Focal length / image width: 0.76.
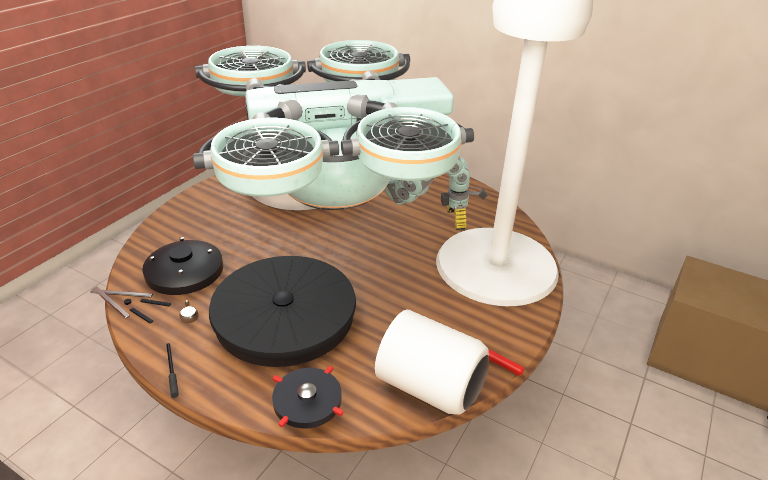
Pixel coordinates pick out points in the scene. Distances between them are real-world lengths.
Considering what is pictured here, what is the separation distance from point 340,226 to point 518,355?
92.5cm

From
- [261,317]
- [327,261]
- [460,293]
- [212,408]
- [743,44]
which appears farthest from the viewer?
[743,44]

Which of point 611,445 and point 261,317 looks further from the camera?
point 611,445

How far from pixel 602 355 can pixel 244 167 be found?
2272mm

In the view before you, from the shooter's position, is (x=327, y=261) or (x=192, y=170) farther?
(x=192, y=170)

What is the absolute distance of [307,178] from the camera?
48.49 inches

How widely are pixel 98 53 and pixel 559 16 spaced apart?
251.5 cm

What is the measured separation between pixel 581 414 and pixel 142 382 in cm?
182.2

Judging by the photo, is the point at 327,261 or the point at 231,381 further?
the point at 327,261

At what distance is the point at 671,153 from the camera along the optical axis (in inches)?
114.41

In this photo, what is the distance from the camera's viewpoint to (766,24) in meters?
2.447

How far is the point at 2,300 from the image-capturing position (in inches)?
120.01

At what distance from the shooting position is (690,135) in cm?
281.8

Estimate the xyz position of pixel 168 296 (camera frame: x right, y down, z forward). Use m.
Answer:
(-0.752, 0.197, 2.042)

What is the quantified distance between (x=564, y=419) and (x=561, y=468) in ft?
0.812

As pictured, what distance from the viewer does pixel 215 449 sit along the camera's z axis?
238.5 centimetres

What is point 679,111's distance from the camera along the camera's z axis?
2.790 meters

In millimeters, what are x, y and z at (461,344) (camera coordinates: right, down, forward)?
(211, 284, 1589)

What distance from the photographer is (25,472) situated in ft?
7.490

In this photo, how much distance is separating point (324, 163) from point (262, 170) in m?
0.325

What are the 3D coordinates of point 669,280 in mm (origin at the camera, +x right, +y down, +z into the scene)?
(1588, 225, 3252)

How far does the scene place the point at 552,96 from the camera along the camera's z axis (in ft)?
10.084

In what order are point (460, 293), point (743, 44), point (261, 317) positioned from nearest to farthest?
point (261, 317)
point (460, 293)
point (743, 44)
